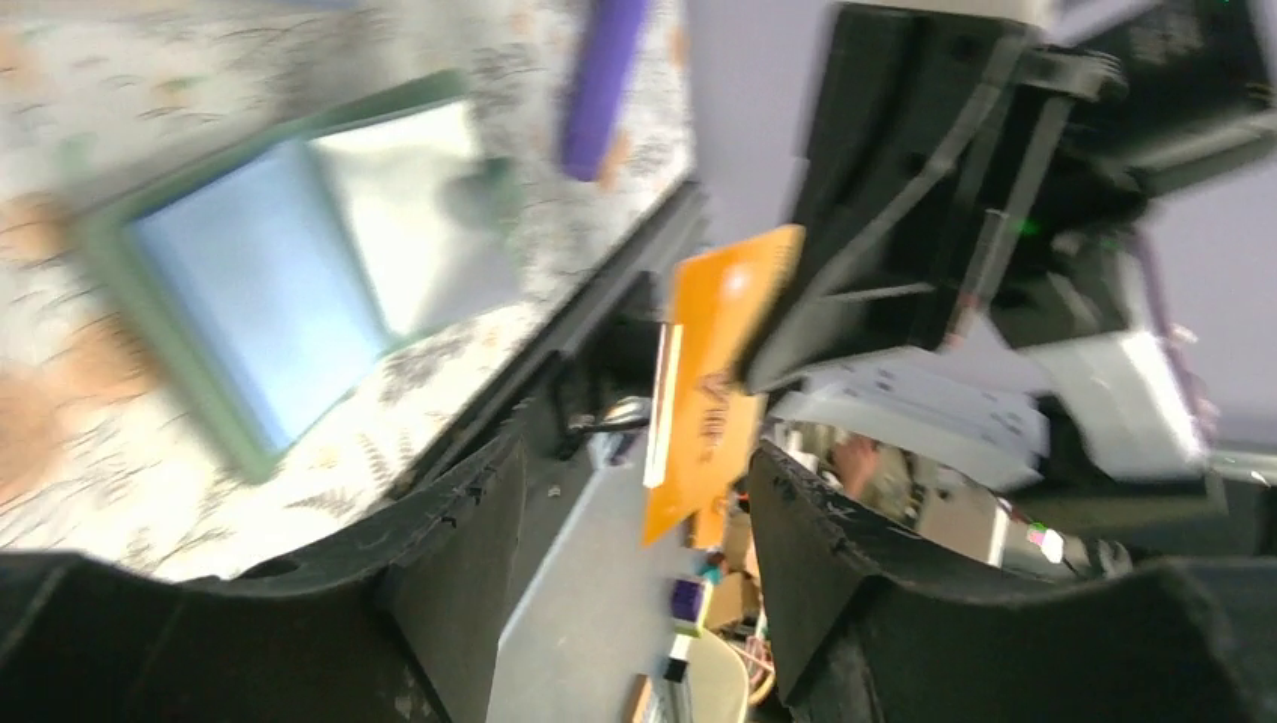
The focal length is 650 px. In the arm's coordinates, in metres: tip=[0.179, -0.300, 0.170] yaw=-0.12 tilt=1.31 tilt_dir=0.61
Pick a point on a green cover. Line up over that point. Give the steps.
Green cover: at (104, 240)
Where the gripper would land: (159, 397)
Error right in the image ≈ -0.012 m
Error up in the image ≈ 0.049 m
Image right, in the arm's axes = (cos(yaw), sin(yaw)) = (cos(-0.12), sin(-0.12)) = (0.993, -0.120)
Image up, in the arm's axes = (-sin(yaw), cos(yaw)) = (0.120, 0.993)
Move = error right * image right + error up * image up = -0.012 * (0.993, -0.120) + 0.049 * (0.120, 0.993) = (-0.006, 0.050) m
Target = tip + move = (0.179, -0.300) + (-0.006, 0.050) = (0.173, -0.250) m
Length of the move = sqrt((-0.006)^2 + 0.050^2) = 0.050 m
Lined up to begin with (within 0.02 m)? 0.050 >= 0.02, so no
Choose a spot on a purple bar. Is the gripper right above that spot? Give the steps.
Purple bar: at (609, 51)
Where the gripper would land: (159, 397)
Error right in the image ≈ 0.301 m
Error up in the image ≈ 0.181 m
Image right, in the arm's axes = (cos(yaw), sin(yaw)) = (cos(-0.12), sin(-0.12)) = (0.993, -0.120)
Image up, in the arm's axes = (-sin(yaw), cos(yaw)) = (0.120, 0.993)
Move = error right * image right + error up * image up = 0.301 * (0.993, -0.120) + 0.181 * (0.120, 0.993) = (0.321, 0.144) m
Target = tip + move = (0.179, -0.300) + (0.321, 0.144) = (0.500, -0.156) m
Length of the move = sqrt(0.321^2 + 0.144^2) = 0.352 m
Lined up (within 0.02 m)? 0.352 >= 0.02, so no
